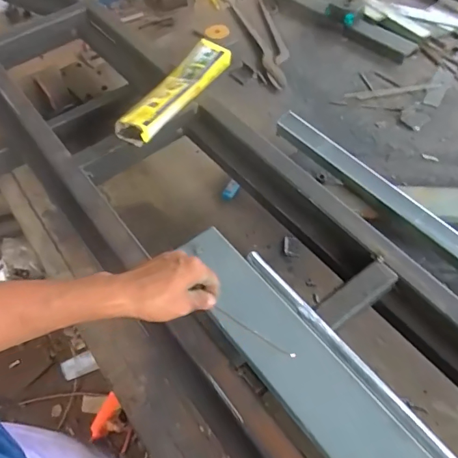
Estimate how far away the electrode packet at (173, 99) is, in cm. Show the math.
Edge pixels: (124, 140), (222, 46)
Real size ≈ 28.2 cm
Apparent size = √((222 - 124)² + (140 - 46)²) = 136 px
Focal length ≈ 440 px
Distance = focal length · real size / apparent size = 440 · 28.2 / 136 = 91.2 cm
